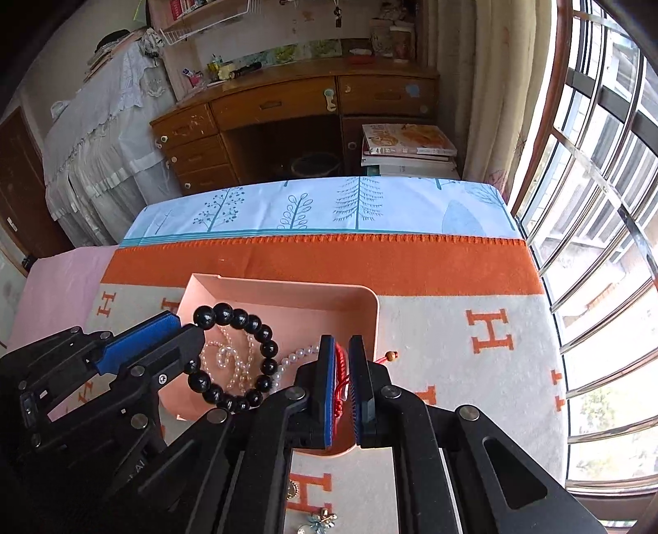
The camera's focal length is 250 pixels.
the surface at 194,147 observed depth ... 875 mm
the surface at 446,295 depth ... 232 mm
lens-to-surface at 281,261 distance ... 274 mm
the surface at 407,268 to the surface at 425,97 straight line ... 790 mm
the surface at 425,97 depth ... 668 mm
